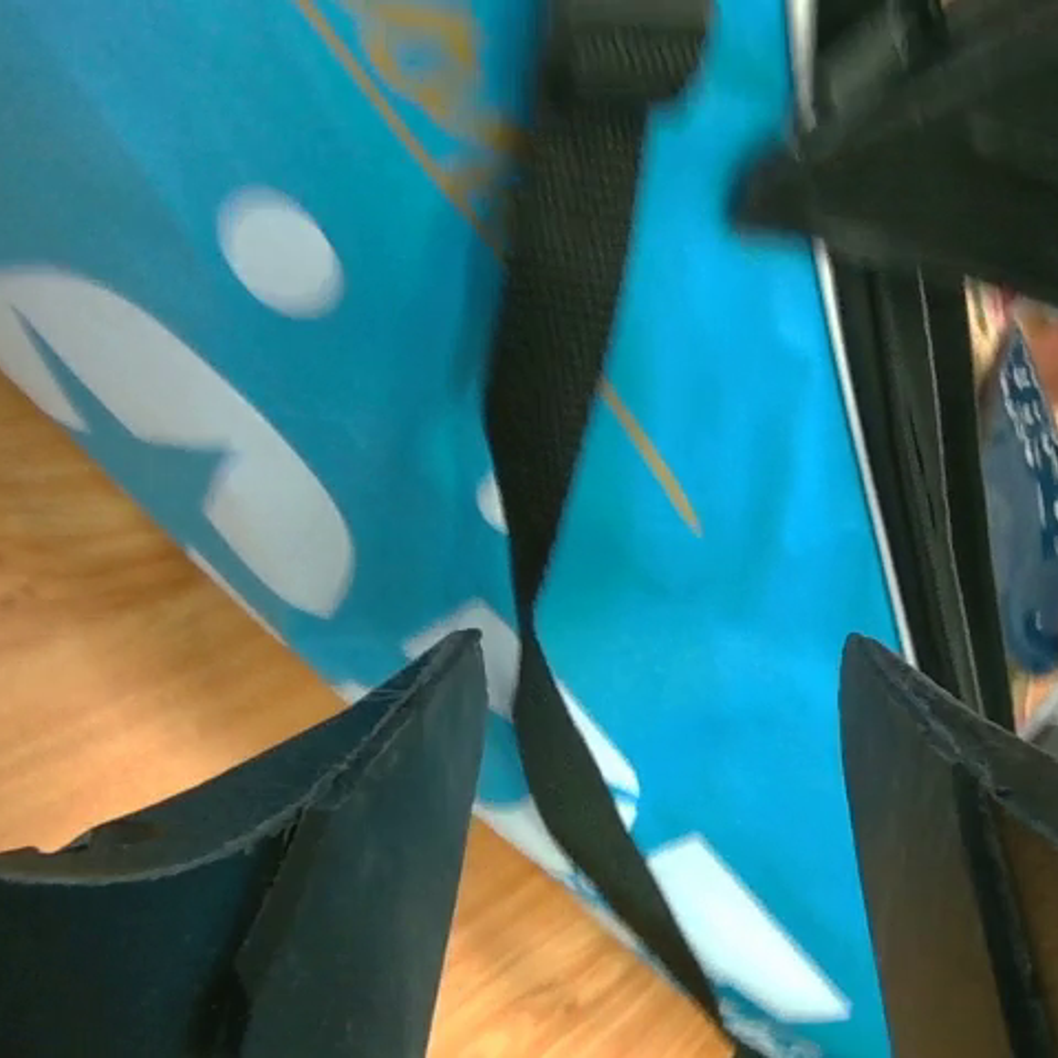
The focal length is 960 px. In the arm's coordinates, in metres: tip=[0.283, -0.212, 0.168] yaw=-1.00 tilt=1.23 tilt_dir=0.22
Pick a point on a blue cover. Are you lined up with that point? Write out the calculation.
Blue cover: at (305, 166)
Spot straight below the gripper: (245, 679)
Error right in the picture ≈ -0.053 m (measured parallel to the ground, though from here the point appears right of the landing spot)
Error up in the picture ≈ 0.072 m
Picture right, in the arm's axes = (cos(yaw), sin(yaw)) = (cos(-1.00), sin(-1.00)) = (0.540, -0.841)
Picture up, in the arm's axes = (-sin(yaw), cos(yaw)) = (0.841, 0.540)
Move = error right × picture right + error up × picture up = -0.053 × (0.540, -0.841) + 0.072 × (0.841, 0.540) = (0.032, 0.083) m
Target = tip + move = (0.283, -0.212) + (0.032, 0.083) = (0.315, -0.129) m
Length of the move = √(0.032² + 0.083²) = 0.089 m
Lined up (within 0.02 m)? 0.089 ≥ 0.02, so no
